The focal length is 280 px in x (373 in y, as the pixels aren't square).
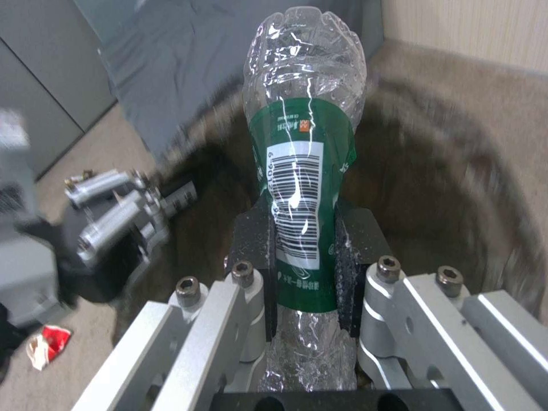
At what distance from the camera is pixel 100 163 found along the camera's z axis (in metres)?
1.51

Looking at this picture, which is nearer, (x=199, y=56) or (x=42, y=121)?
(x=199, y=56)

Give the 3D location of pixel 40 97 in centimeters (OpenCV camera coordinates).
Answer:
(-138.0, -48.1, 161.3)

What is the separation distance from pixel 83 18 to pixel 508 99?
77.80 inches

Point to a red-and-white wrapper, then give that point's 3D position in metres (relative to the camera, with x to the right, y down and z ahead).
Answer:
[48, 343], at (-0.763, 0.344, 0.925)

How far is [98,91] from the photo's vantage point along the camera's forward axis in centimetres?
173.9

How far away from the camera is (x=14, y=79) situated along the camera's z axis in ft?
5.00

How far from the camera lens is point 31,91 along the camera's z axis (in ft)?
5.19

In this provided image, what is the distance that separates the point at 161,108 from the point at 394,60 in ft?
2.34

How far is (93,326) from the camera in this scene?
0.89 metres

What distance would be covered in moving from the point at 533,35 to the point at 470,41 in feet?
0.44

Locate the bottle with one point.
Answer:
(303,142)

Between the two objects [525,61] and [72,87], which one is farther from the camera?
[72,87]

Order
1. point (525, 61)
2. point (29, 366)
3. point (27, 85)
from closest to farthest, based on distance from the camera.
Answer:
point (525, 61)
point (29, 366)
point (27, 85)

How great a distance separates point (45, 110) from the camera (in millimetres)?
1645

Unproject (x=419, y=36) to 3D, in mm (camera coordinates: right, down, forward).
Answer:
(450, -399, 865)

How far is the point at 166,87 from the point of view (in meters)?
0.71

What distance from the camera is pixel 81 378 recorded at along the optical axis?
0.80 m

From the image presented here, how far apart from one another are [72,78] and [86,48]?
0.523 ft
